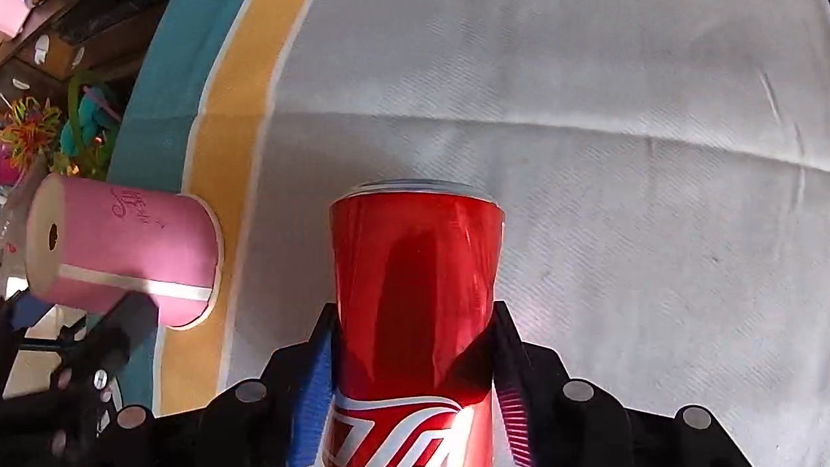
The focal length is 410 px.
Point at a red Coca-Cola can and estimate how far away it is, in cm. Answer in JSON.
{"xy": [407, 443], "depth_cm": 9.3}
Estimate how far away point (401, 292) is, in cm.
10.3
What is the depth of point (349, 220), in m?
0.11
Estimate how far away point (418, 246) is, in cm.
10.4
